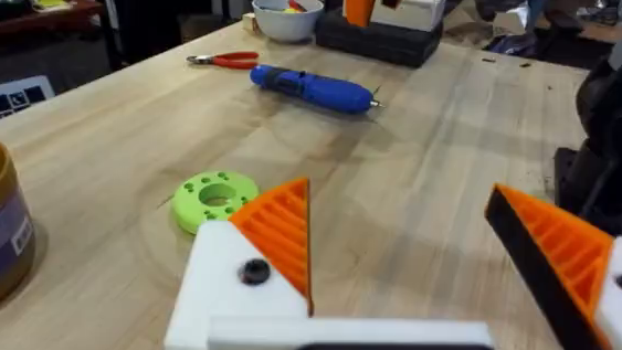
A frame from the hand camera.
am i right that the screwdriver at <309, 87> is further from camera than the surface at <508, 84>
Nope.
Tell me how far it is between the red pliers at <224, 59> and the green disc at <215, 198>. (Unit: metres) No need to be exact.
The red pliers at <224, 59> and the green disc at <215, 198> sit about 0.41 m from each other.
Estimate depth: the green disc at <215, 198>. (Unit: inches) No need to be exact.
Looking through the camera, the green disc at <215, 198> is about 17 in away.
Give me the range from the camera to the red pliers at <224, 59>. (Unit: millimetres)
Along the camera's viewing axis, the red pliers at <224, 59> is 756 mm out.
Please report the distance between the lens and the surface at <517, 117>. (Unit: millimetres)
The surface at <517, 117> sits 637 mm from the camera.
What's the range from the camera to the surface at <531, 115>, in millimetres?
The estimated depth of the surface at <531, 115> from the camera is 643 mm.
